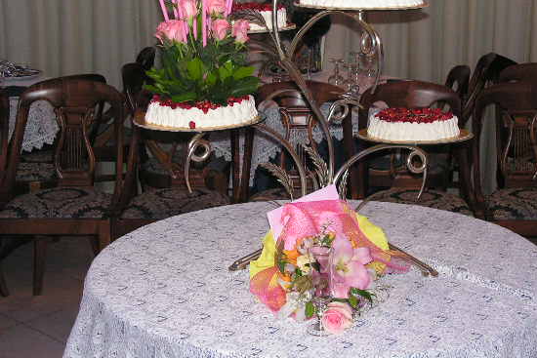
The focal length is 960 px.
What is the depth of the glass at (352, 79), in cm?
439.2
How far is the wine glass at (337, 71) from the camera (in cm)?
475.1
